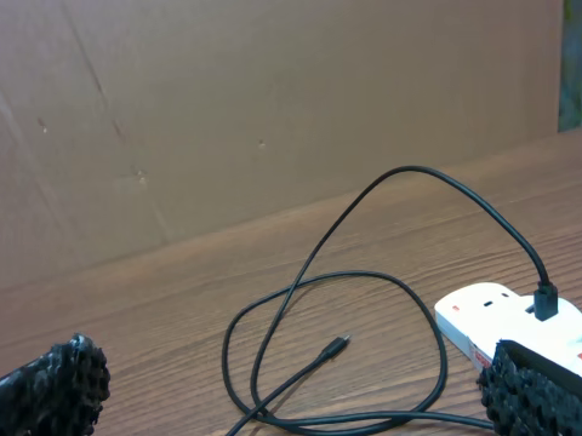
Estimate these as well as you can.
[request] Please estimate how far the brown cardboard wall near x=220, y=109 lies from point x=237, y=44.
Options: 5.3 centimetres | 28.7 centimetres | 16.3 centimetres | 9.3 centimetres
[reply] 9.3 centimetres
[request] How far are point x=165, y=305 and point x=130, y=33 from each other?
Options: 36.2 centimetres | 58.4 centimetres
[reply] 36.2 centimetres
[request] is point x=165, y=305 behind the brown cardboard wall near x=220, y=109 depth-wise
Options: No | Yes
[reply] No
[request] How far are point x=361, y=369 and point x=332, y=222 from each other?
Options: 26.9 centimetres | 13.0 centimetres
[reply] 26.9 centimetres
